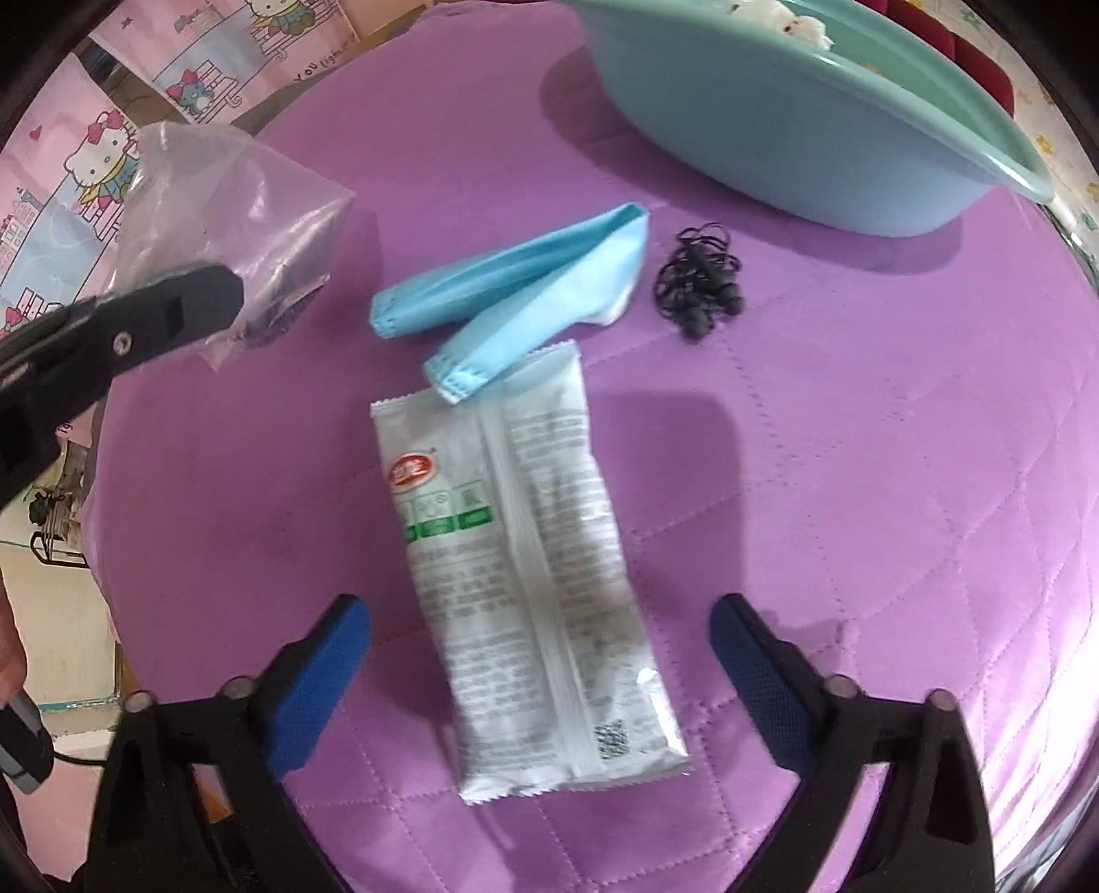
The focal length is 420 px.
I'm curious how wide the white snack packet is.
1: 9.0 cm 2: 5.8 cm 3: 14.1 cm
2
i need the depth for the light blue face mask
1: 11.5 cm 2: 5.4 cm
1
